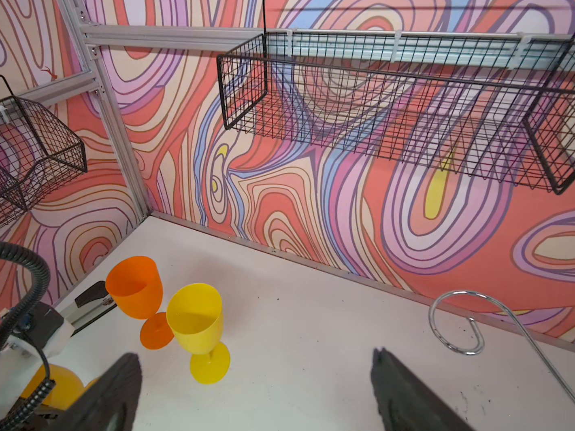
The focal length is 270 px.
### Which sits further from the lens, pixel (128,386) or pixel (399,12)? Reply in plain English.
I'd go with pixel (399,12).

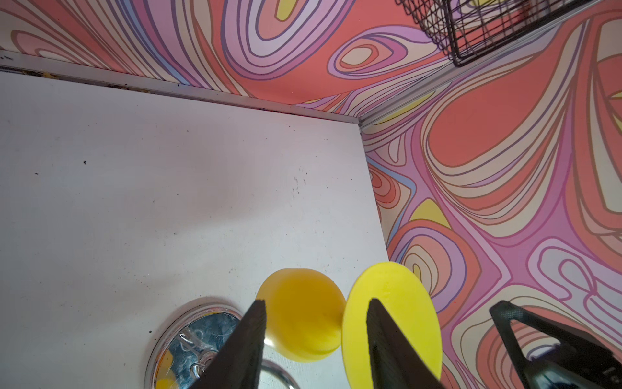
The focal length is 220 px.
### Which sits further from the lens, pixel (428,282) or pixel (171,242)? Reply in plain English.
I'd go with pixel (428,282).

